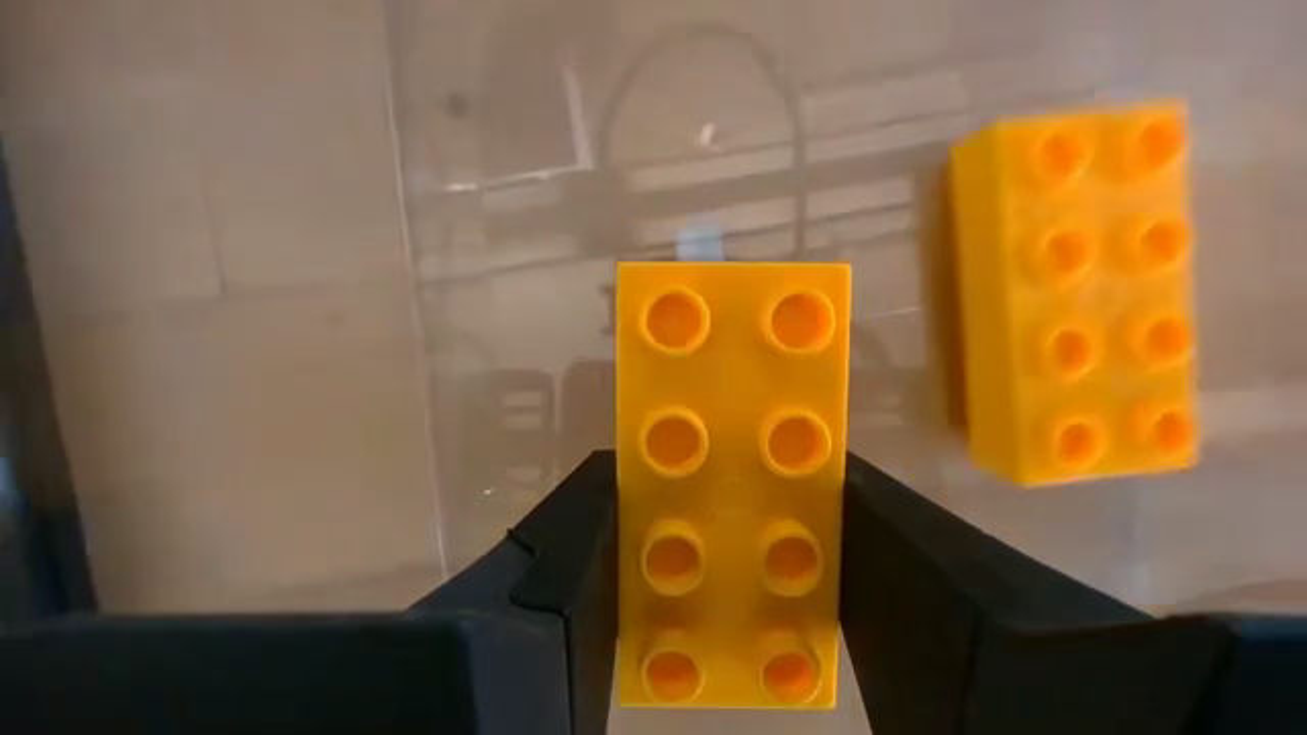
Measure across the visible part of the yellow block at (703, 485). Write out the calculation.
Actual size ≈ 3.1 cm
Edges: (619, 485), (842, 485)
Size in the image = 842 - 619 = 223 px
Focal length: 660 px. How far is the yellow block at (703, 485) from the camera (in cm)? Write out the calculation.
Depth = focal length * actual size / size in the image = 660 * 3.1 / 223 = 9.2 cm
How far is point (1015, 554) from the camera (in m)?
0.070
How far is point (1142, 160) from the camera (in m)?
0.126
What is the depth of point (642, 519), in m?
0.093
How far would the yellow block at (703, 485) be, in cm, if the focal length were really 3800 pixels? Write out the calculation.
Depth = focal length * actual size / size in the image = 3800 * 3.1 / 223 = 52.8 cm
